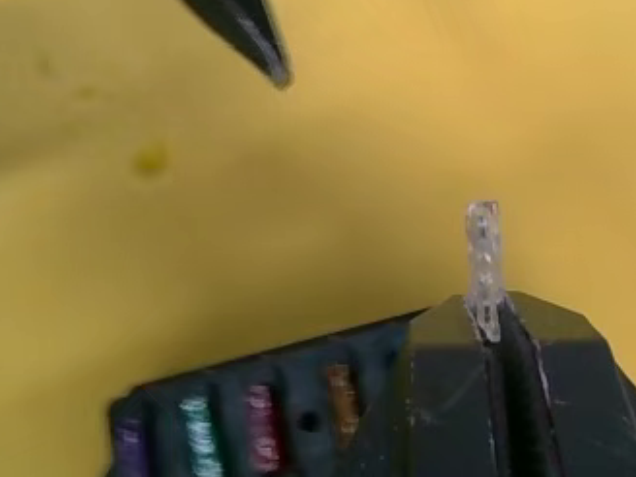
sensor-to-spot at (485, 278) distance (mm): 95
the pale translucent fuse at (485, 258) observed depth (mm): 99
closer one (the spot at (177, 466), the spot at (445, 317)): spot at (445, 317)
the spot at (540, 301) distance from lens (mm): 87
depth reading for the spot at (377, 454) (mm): 67
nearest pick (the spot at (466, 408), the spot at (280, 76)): spot at (466, 408)
